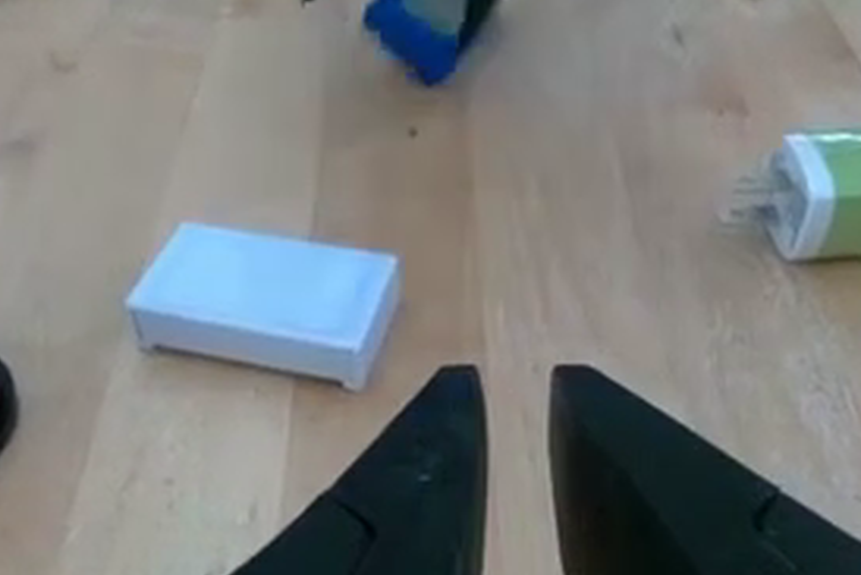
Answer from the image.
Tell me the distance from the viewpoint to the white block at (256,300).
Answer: about 24.9 cm
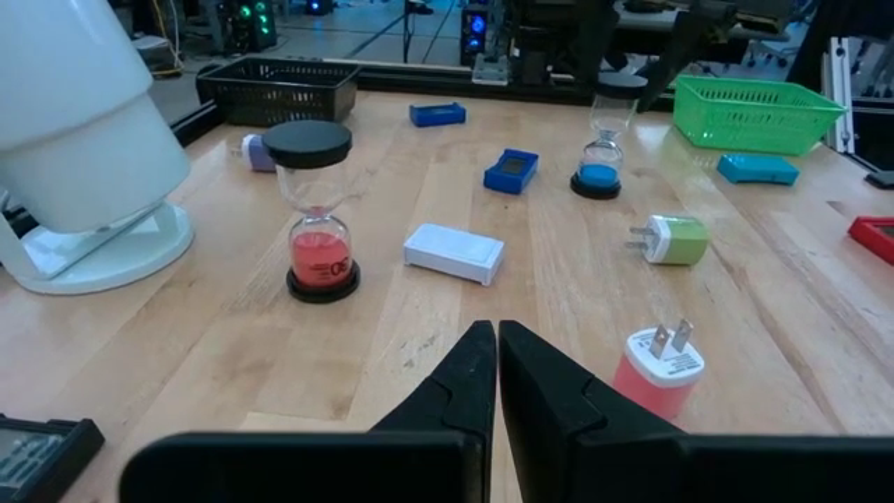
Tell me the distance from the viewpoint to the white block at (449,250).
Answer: about 29.7 cm
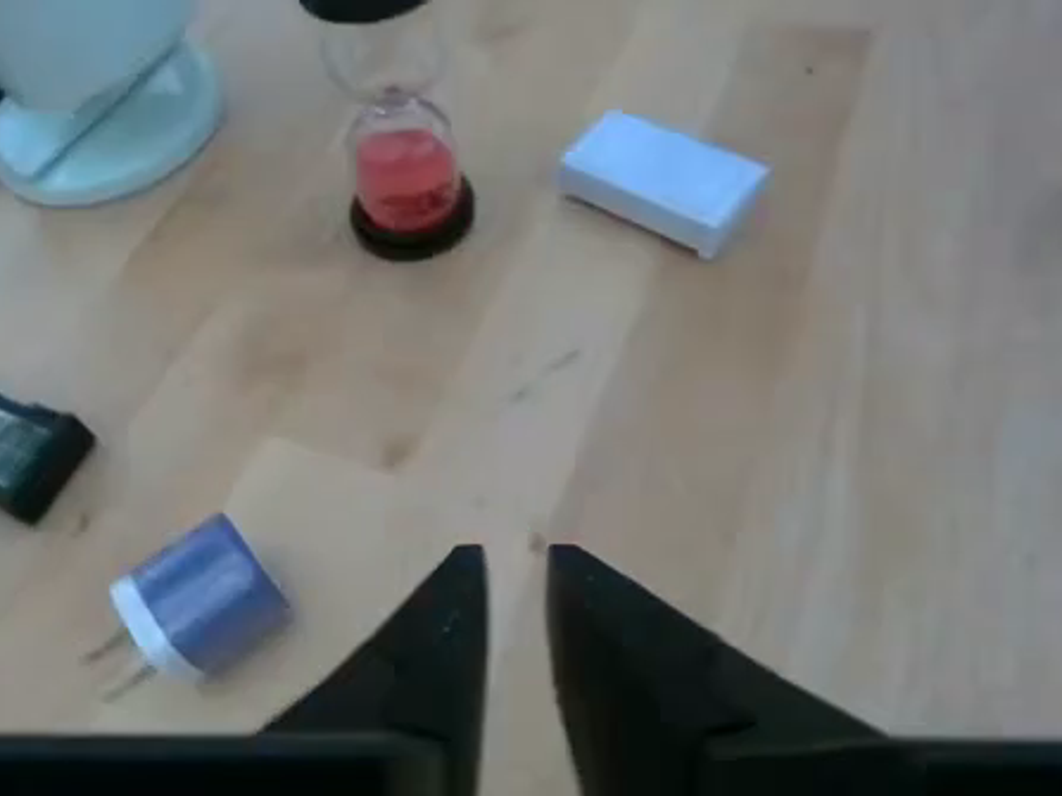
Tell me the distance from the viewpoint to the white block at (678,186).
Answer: about 25.2 cm
